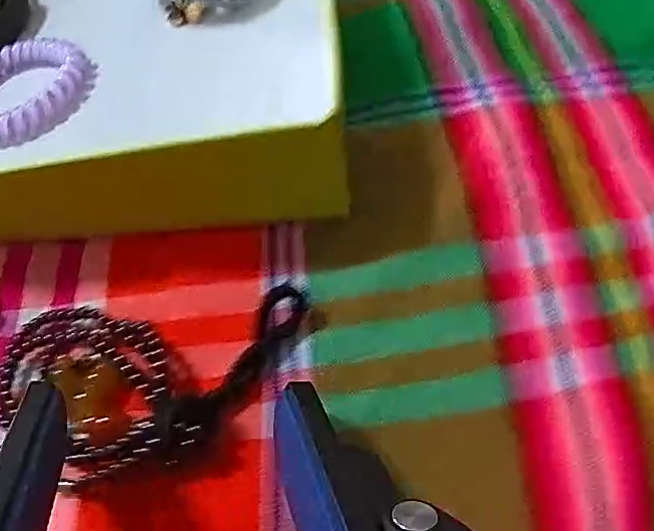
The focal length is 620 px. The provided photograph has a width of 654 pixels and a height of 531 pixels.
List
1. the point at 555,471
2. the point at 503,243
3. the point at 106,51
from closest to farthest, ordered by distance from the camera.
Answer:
the point at 555,471 → the point at 503,243 → the point at 106,51

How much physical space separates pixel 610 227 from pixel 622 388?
0.141 feet

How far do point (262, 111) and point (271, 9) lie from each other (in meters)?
0.05

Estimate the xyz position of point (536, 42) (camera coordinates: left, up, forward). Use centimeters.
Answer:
(-7.2, 7.0, 18.6)

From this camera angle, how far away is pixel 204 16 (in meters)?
0.21

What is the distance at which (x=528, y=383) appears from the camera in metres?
0.13

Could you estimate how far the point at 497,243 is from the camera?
149 mm

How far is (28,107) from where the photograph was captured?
179 millimetres

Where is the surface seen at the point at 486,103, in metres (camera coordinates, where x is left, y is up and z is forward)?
(-0.048, 0.046, 0.173)

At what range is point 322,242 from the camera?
154 millimetres

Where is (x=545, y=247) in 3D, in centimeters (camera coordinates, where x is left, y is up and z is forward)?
(-5.5, 0.4, 14.7)

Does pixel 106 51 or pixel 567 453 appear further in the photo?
pixel 106 51

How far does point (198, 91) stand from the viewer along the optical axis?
186mm

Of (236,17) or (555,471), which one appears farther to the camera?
(236,17)

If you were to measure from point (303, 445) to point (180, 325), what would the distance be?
0.190 ft

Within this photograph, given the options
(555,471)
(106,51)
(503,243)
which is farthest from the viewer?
(106,51)

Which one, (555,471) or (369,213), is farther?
(369,213)

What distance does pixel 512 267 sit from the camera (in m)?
0.15

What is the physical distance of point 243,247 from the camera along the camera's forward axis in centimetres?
15.6

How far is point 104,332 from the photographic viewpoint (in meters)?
0.14

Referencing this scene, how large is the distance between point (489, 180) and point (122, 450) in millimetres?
112

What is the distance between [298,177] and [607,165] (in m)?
0.09

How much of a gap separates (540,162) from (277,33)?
9.7 centimetres
